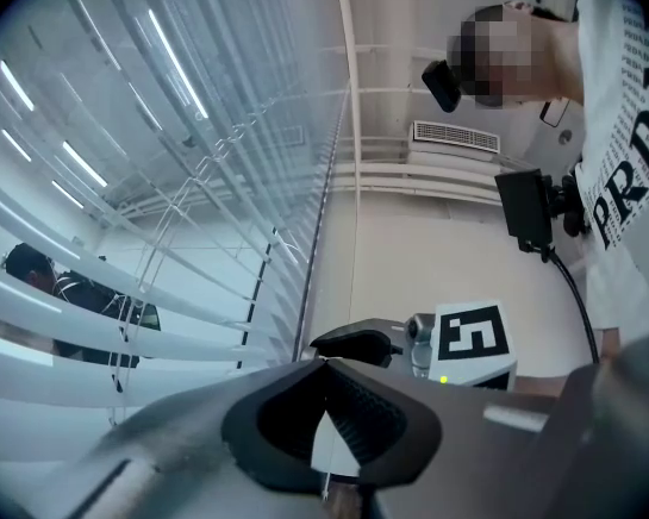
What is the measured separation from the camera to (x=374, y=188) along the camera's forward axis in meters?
1.583

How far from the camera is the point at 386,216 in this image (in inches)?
71.00

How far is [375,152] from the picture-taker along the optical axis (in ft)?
5.642

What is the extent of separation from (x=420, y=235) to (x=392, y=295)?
710mm

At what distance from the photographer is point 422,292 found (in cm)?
142.1

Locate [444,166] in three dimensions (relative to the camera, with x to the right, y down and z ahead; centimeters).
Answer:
(112.1, -87.5, 139.7)

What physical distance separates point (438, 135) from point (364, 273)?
1.404 meters

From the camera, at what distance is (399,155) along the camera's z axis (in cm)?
169.7

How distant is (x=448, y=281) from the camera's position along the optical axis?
143.3cm

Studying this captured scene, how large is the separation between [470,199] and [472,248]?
0.500m

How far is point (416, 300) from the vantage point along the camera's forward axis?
139.9 centimetres

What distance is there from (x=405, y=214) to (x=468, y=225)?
74.4cm

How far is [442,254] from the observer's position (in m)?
1.552

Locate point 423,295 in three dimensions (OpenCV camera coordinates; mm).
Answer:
(843, 307, 1408)

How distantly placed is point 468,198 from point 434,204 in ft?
1.295

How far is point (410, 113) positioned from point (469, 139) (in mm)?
621

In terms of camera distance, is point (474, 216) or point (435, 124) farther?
point (474, 216)

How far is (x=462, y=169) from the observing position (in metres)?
1.372

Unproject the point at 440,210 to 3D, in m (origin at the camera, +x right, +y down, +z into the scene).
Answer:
(1.294, -0.558, 1.792)
